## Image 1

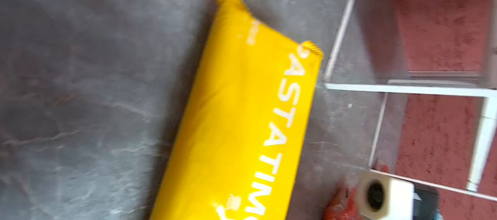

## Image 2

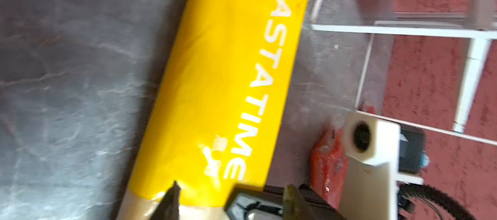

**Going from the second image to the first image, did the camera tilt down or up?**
up

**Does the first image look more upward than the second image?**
yes

